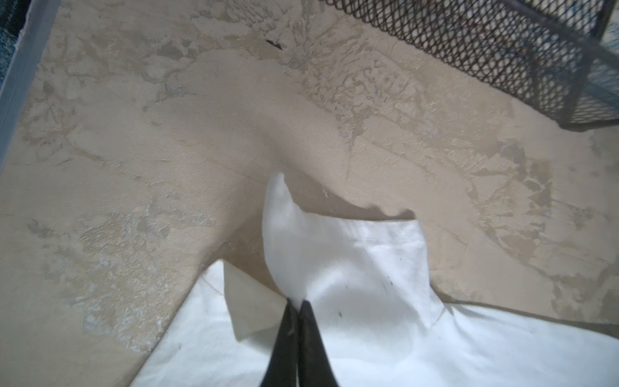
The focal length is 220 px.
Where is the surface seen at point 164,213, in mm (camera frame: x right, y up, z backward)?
(-109, -21, -178)

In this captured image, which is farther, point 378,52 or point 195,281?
point 378,52

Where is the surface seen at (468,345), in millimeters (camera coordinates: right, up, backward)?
(168, -145, -212)

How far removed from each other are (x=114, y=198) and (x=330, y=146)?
0.598 feet

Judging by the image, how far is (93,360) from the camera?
0.171m

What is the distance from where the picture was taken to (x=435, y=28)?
21.2cm

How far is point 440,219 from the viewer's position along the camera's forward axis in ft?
0.695

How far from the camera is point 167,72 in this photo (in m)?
0.179

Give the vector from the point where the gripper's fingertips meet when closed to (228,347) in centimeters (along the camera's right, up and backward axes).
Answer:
(-5.8, -7.7, -9.0)

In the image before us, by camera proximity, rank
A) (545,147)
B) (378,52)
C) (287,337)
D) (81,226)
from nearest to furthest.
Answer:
(287,337), (81,226), (378,52), (545,147)

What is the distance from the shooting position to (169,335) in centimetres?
17.8

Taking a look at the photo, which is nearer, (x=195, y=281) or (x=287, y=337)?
(x=287, y=337)

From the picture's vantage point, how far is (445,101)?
21.3cm

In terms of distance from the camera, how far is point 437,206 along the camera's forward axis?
211 mm

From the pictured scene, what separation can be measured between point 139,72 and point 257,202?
0.448ft

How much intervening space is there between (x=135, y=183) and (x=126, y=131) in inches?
1.55

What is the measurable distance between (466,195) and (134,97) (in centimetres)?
31.2

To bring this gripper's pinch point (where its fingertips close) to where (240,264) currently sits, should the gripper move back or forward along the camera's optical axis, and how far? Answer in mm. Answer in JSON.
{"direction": "forward", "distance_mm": 92}

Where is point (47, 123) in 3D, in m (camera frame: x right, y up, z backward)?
(-0.193, 0.046, -0.167)

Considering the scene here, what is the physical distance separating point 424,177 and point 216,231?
19.8 cm

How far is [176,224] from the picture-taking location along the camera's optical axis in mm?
179

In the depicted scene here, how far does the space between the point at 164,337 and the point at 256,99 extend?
0.659 ft

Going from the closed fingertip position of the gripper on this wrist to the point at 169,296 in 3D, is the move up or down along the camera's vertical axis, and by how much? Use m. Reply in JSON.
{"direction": "down", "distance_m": 0.033}

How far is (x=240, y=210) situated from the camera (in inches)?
7.33

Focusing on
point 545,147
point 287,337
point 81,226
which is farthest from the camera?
point 545,147

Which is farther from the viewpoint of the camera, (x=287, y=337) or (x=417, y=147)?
(x=417, y=147)

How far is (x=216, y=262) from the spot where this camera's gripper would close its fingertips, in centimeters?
11.2
